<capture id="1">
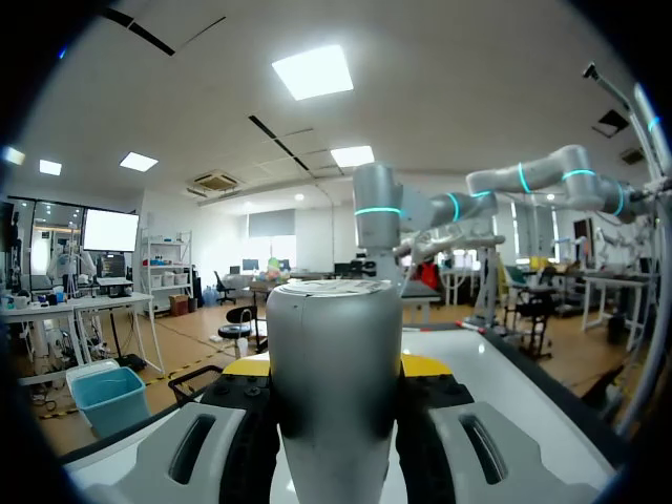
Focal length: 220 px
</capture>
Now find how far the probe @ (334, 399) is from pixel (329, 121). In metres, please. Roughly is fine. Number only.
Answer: 2.8
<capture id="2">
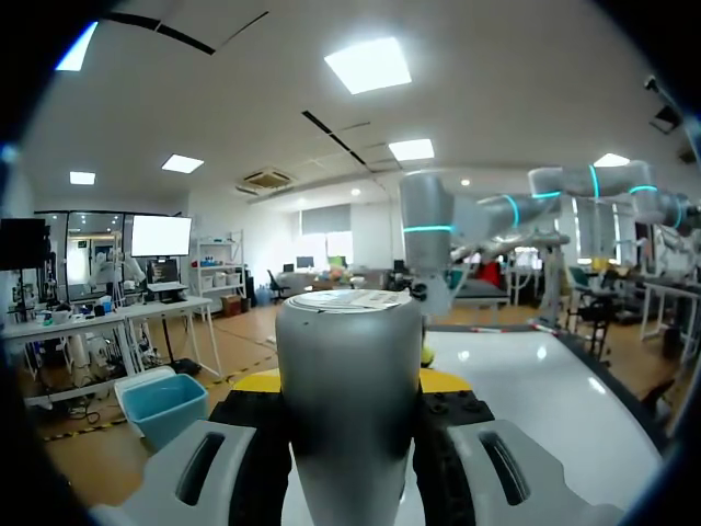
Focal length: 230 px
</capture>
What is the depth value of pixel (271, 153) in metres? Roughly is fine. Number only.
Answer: 3.0
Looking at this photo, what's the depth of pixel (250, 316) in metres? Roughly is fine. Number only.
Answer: 4.0
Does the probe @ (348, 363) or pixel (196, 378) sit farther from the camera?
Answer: pixel (196, 378)
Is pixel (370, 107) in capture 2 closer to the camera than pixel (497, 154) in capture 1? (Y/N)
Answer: Y
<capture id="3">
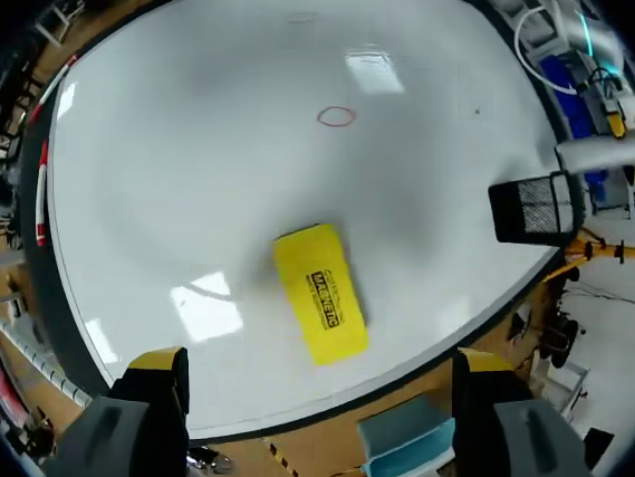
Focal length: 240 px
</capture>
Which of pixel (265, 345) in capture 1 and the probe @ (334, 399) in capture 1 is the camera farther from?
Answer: pixel (265, 345) in capture 1
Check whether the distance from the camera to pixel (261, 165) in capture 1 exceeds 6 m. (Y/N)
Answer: N
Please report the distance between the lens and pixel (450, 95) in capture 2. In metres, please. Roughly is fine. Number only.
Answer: 1.7
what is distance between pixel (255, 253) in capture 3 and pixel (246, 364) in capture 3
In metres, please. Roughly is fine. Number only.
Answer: 0.1
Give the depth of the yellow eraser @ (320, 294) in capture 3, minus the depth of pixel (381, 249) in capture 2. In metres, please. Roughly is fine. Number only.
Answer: -4.8
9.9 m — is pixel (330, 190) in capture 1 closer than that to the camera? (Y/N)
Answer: Y
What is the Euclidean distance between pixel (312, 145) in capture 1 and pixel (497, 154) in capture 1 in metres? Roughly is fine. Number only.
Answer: 2.9
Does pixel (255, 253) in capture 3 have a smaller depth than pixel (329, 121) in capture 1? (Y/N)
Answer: Y
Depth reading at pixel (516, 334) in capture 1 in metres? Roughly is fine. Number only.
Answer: 1.5
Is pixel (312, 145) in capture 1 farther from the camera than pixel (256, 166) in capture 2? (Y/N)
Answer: N
